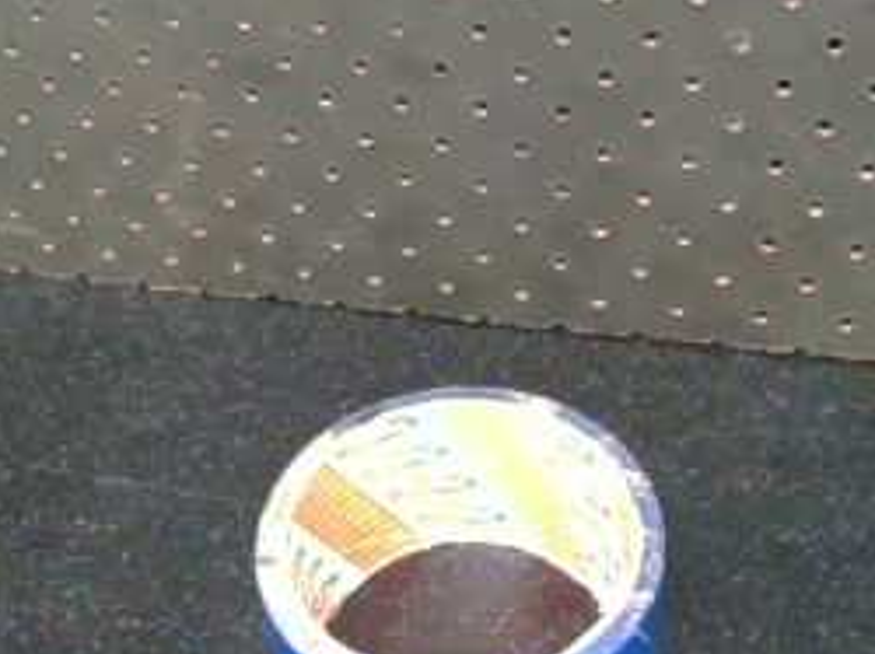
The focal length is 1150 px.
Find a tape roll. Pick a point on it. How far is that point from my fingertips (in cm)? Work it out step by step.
Where the fingertips would meet: at (428, 566), depth ≈ 9.9 cm
Tape roll: at (456, 466), depth ≈ 29.2 cm
Ahead = object depth - fingertip depth = 29.2 - 9.9 = 19.3 cm
Right of the fingertips ≈ 0.8 cm
Down from the fingertips ≈ 3.4 cm
Total distance = √(ahead² + right² + down²) = √(19.3² + 0.8² + 3.4²) = 19.6 cm
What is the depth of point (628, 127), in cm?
35.5
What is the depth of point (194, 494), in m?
0.34
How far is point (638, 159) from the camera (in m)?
0.36
